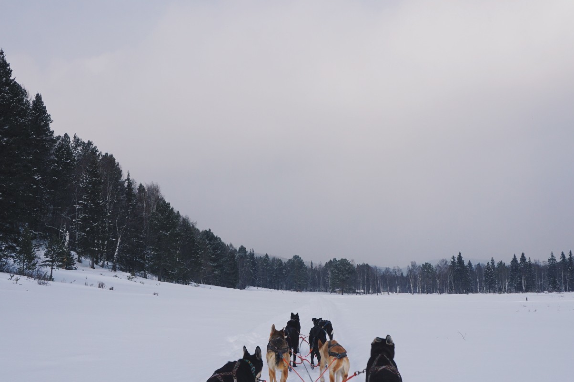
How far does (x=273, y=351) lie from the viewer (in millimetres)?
7398

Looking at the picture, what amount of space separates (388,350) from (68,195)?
172 feet

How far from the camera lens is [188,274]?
58129 mm

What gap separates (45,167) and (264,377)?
39.8 meters

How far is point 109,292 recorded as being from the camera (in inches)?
944

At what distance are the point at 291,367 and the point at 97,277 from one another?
30.1m

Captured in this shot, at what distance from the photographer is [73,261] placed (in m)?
31.7

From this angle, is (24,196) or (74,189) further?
(74,189)

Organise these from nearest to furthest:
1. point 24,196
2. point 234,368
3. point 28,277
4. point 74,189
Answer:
point 234,368
point 28,277
point 24,196
point 74,189

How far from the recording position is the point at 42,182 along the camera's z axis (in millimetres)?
38852

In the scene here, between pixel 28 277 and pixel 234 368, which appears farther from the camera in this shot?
pixel 28 277

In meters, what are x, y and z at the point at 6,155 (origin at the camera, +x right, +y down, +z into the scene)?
(-19.68, -2.44, 25.50)

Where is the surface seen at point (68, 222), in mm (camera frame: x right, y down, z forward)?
(-29068, 4329, 48376)

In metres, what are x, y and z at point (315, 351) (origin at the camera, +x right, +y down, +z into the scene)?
(0.81, 4.53, 10.18)

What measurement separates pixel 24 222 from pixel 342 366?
100 ft

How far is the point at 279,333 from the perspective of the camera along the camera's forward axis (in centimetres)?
846

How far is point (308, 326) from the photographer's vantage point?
19996 mm

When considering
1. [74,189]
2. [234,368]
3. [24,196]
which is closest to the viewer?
[234,368]

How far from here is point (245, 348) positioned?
5300 millimetres

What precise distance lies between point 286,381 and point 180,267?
45.5 meters

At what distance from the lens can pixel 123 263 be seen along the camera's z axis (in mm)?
52098

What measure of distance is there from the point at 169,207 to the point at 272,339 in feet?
150
